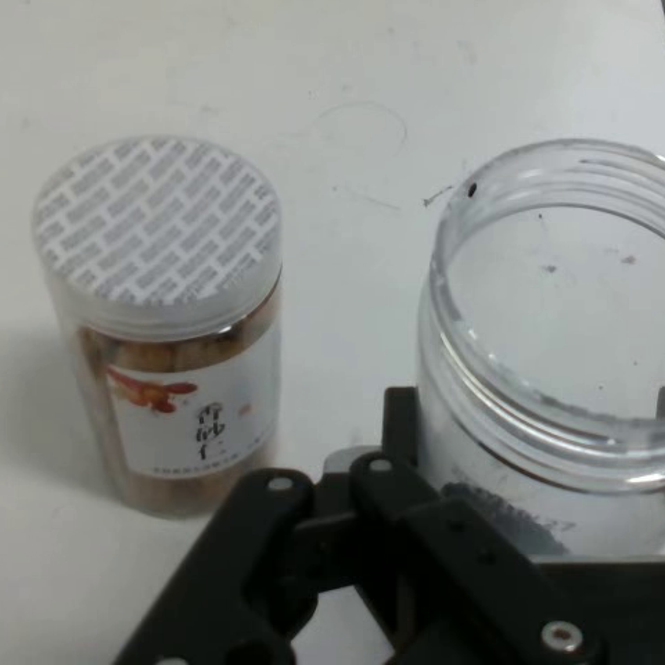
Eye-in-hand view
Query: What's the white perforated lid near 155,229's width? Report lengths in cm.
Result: 6.0cm
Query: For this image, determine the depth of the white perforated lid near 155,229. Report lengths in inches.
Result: 8.8in
